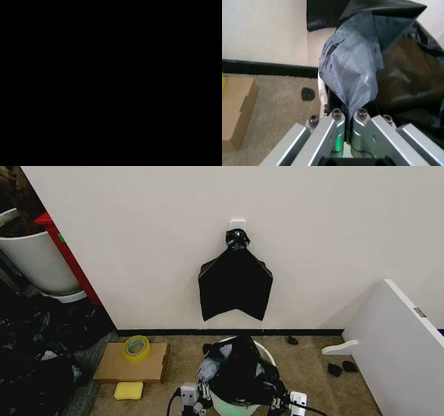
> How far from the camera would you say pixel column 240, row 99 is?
14.8 inches
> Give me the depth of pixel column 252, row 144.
14.2 inches
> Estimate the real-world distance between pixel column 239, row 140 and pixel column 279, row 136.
4.4 inches
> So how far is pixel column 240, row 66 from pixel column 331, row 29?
16.3 inches
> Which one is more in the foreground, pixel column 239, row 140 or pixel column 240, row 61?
Pixel column 239, row 140
